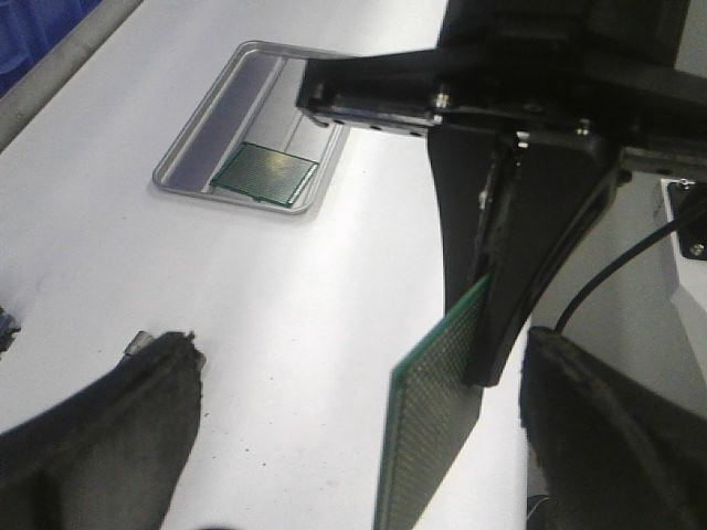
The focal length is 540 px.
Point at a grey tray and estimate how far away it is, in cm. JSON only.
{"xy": [246, 109], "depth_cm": 54.8}
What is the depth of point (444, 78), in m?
0.160
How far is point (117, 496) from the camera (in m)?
0.079
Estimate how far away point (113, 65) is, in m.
0.602
